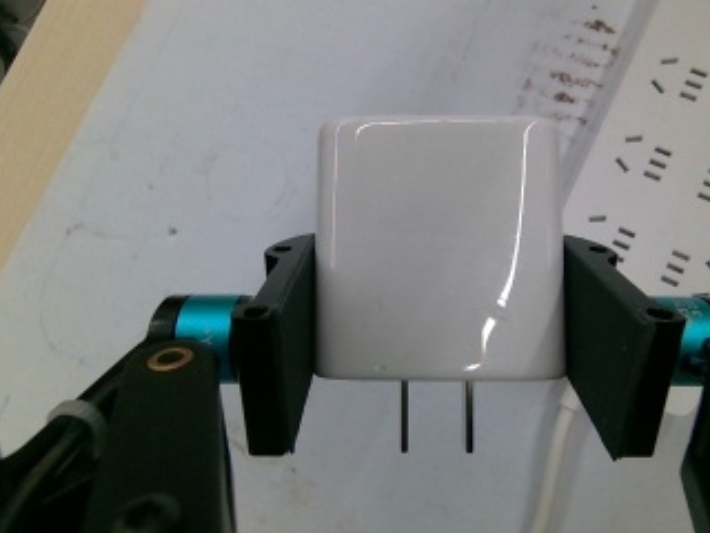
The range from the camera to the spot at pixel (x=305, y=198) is 27.8 centimetres.
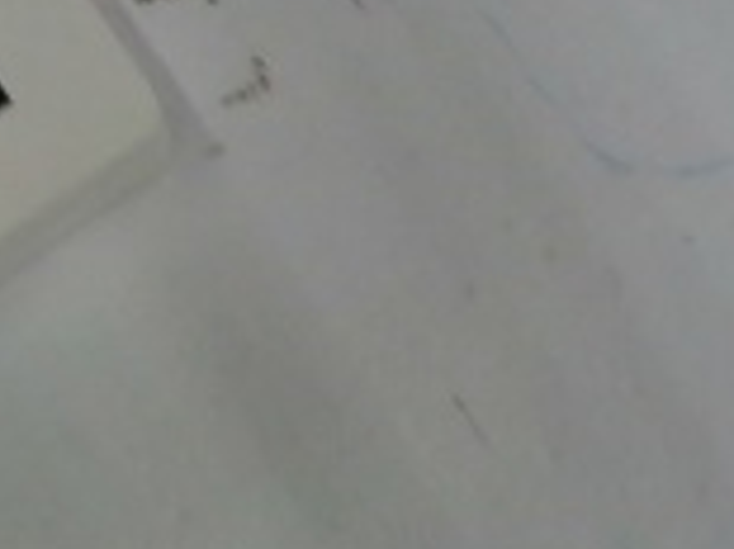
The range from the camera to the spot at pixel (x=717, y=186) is 26.3 centimetres.
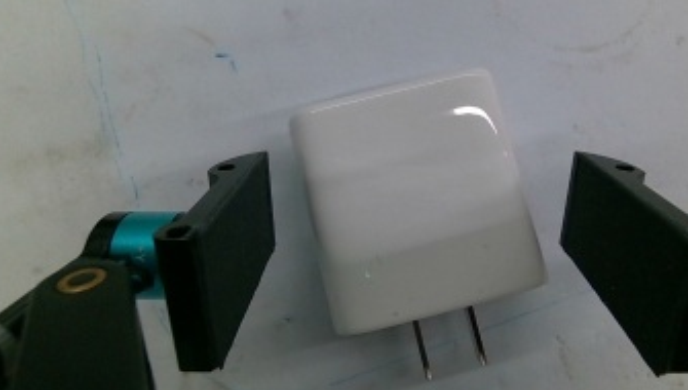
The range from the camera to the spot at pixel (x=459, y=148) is 9.7 centimetres.
